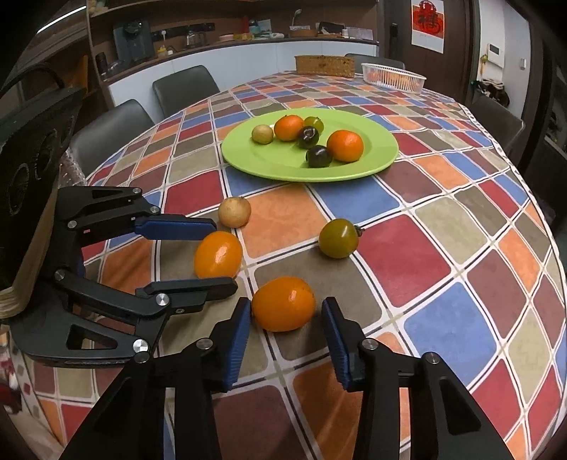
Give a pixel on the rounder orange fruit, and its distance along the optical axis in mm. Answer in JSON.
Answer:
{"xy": [284, 303], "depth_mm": 108}

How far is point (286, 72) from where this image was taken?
0.86 meters

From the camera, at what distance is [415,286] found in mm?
133

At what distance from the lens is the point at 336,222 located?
142mm

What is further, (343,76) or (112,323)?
(343,76)

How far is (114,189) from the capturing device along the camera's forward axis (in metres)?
0.12

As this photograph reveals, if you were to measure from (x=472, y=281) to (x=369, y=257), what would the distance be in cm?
9.6

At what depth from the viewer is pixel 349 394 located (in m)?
0.10

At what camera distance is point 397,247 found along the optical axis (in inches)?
6.10

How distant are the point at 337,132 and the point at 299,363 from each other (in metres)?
0.21

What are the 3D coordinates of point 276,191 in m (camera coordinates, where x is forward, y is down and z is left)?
(0.204, -0.050, 0.010)

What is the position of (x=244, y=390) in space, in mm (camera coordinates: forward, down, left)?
(102, 83, 24)

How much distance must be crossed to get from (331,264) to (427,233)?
0.309ft

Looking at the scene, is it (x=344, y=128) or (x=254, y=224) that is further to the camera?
(x=344, y=128)

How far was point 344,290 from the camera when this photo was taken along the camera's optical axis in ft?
0.45

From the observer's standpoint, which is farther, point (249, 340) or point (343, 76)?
point (343, 76)

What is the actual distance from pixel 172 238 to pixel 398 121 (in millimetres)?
418

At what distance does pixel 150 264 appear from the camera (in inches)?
6.37
